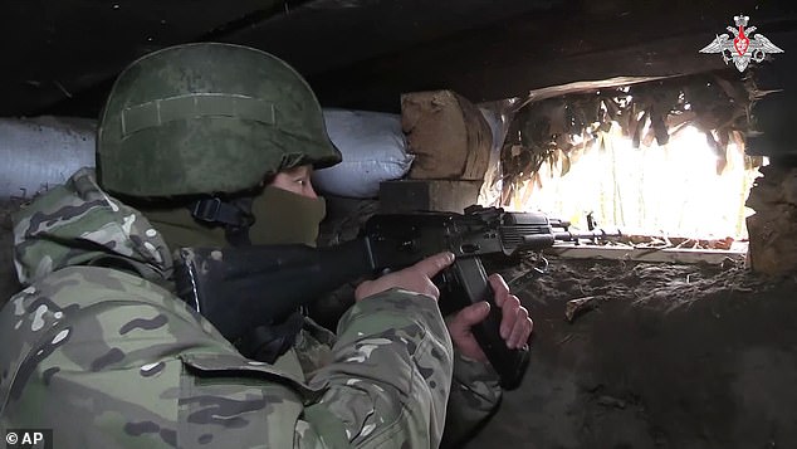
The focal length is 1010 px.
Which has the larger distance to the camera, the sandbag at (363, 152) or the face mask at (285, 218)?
the sandbag
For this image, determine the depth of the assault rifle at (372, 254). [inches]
about 58.6 inches
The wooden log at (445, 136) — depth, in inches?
about 77.8 inches
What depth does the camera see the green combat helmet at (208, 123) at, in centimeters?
about 129.7 centimeters
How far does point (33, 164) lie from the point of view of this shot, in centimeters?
about 197.4 centimeters
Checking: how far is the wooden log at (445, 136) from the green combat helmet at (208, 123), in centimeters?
about 75.9 centimeters
